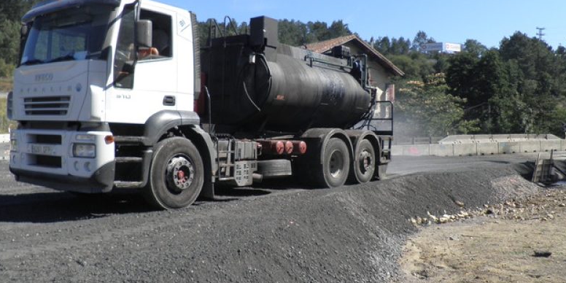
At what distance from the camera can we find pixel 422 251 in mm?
9050

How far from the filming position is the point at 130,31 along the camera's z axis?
280 inches

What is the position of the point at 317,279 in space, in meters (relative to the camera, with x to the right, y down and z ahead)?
(0.43, 1.71, 6.34)

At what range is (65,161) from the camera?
680 cm

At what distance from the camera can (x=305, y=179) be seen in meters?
11.3

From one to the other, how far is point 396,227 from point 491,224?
307 cm

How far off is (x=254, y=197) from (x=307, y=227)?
241 cm

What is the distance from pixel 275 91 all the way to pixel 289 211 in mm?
2777

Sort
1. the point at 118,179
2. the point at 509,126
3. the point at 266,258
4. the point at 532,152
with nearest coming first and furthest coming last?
the point at 266,258 < the point at 118,179 < the point at 532,152 < the point at 509,126

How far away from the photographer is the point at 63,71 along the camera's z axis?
6.92 metres

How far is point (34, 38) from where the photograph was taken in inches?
300

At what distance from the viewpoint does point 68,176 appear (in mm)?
6796

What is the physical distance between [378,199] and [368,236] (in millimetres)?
2107

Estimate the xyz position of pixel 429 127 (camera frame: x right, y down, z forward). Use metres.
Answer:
(10.73, -1.04, 37.72)

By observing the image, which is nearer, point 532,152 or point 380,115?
point 380,115

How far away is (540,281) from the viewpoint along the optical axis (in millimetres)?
7107

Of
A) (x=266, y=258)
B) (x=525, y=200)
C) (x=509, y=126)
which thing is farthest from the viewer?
(x=509, y=126)

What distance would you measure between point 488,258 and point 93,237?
620cm

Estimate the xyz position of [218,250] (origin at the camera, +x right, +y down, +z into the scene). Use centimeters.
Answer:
(-72, 121, 571)

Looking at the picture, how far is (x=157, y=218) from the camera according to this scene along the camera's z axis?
23.3 feet

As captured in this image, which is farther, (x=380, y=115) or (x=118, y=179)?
(x=380, y=115)

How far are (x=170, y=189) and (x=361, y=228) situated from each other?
10.8ft

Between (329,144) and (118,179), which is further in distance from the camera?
(329,144)
